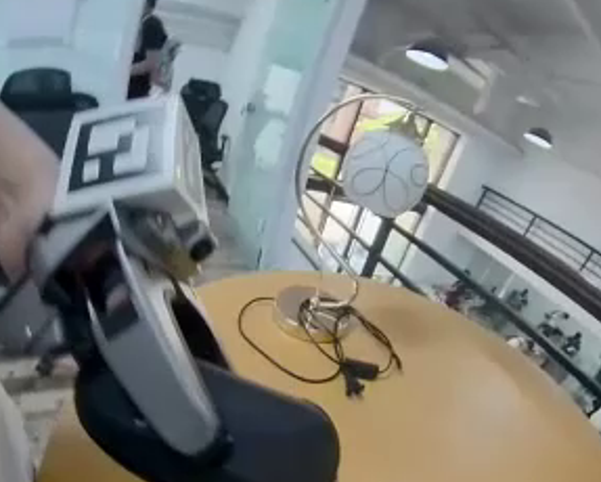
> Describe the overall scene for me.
A gripper with a black-and-white marker on it is over a light wooden table in an office-like space. A lamp with a curved metal stand sits on the table with its black cord bundled around the base. Behind it are glass partitions, office chairs, a person at the upper left, and dark railings overlooking a lower area.
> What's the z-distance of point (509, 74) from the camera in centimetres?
389.4
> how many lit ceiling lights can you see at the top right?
Two
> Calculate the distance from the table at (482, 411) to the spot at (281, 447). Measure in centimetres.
49.6
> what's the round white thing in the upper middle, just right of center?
A patterned globe lamp shade
